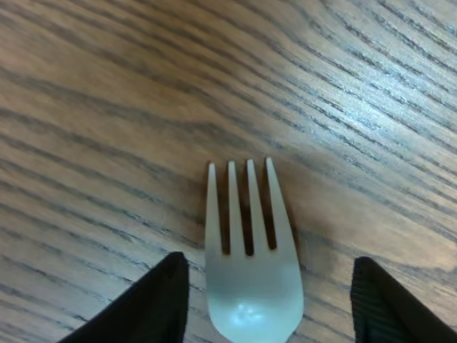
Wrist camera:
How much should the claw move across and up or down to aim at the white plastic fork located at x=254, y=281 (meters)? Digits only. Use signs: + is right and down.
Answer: (-0.004, 0.006)
